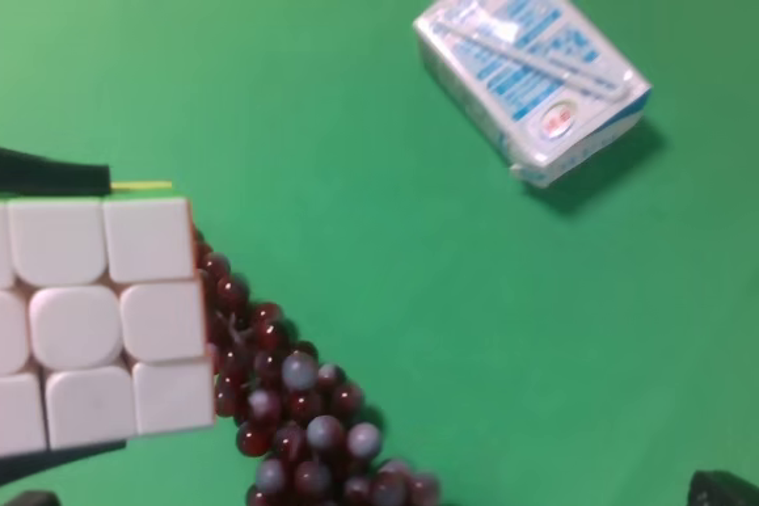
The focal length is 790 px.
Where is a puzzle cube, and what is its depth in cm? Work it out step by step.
Position in the image: (66, 321)
Edges: (49, 199), (82, 445)
Apparent size = sqrt((82 - 49)^2 + (445 - 199)^2) = 248 px
True size ≈ 5.6 cm
Distance = focal length * true size / apparent size = 790 * 5.6 / 248 = 17.8 cm
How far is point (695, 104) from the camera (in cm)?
41.7
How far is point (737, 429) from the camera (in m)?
0.388
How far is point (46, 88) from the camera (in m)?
0.510
